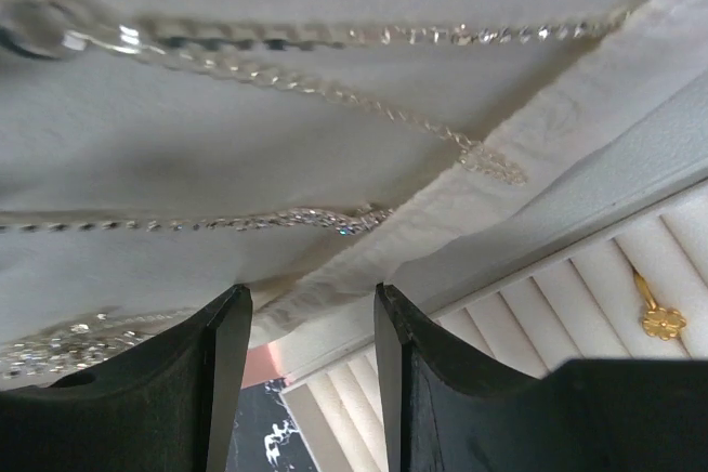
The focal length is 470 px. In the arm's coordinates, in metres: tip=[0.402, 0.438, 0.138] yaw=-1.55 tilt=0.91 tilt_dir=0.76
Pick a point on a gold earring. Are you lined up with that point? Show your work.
Gold earring: pixel (663, 322)
Going straight down, the gripper lands at: (309, 296)
Offset right in the picture ≈ 0.090 m
Offset up in the picture ≈ -0.002 m
Picture right, in the arm's axes = (cos(yaw), sin(yaw)) = (cos(-1.55), sin(-1.55)) = (0.021, -1.000)
Picture up, in the arm's axes = (-sin(yaw), cos(yaw)) = (1.000, 0.021)
Move = offset right × picture right + offset up × picture up = 0.090 × (0.021, -1.000) + (-0.002) × (1.000, 0.021) = (0.000, -0.090) m
Goal = tip + move = (0.402, 0.438) + (0.000, -0.090) = (0.402, 0.348) m
Distance to move = √(0.000² + (-0.090)²) = 0.090 m
Lined up (within 0.02 m)? 0.090 ≥ 0.02, so no
